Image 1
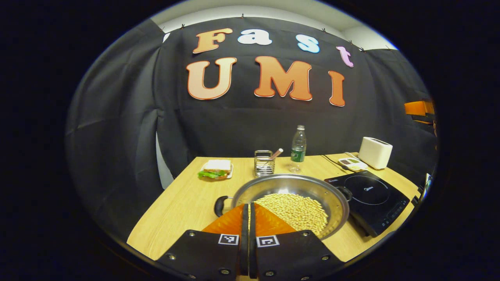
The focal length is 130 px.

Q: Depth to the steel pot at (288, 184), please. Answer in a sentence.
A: From the viewpoint of this photo, the steel pot at (288, 184) is 0.331 meters away.
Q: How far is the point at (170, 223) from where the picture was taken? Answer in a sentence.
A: The depth of the point at (170, 223) is 0.200 meters.
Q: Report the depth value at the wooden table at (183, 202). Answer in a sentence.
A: The wooden table at (183, 202) appears at a camera distance of 0.294 meters.
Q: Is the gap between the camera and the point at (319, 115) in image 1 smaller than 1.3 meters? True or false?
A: True
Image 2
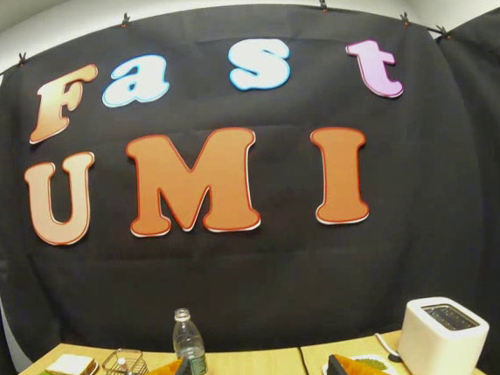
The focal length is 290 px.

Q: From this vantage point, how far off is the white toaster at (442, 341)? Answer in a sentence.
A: The camera sees the white toaster at (442, 341) at a depth of 0.337 meters.
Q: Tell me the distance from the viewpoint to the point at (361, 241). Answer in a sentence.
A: The camera's distance to the point at (361, 241) comes out to 0.761 meters.
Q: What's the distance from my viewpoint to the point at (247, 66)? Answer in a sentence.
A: The distance between the lens and the point at (247, 66) is 0.818 meters.
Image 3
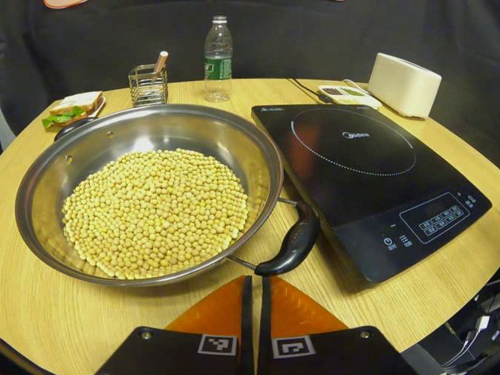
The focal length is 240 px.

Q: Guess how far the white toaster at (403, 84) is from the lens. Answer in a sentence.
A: The distance from the camera to the white toaster at (403, 84) is 0.484 meters.
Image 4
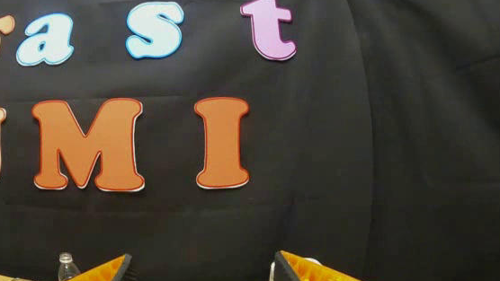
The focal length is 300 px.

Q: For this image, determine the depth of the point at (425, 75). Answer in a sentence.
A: The depth of the point at (425, 75) is 0.809 meters.
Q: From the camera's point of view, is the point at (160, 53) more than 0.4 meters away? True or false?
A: True
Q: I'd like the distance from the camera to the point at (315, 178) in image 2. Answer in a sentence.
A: The distance from the camera to the point at (315, 178) in image 2 is 0.780 meters.
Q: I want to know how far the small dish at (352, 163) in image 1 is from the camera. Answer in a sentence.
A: From where the picture was taken, the small dish at (352, 163) in image 1 is about 0.506 meters away.
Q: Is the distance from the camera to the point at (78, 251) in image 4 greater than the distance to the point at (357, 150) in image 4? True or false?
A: False
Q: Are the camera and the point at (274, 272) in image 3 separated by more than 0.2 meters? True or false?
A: False
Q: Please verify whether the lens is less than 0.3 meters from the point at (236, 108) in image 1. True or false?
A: False
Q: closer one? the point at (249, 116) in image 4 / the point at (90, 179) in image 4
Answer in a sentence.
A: Between the point at (249, 116) in image 4 and the point at (90, 179) in image 4, the one more in the foreground is the point at (90, 179) in image 4.
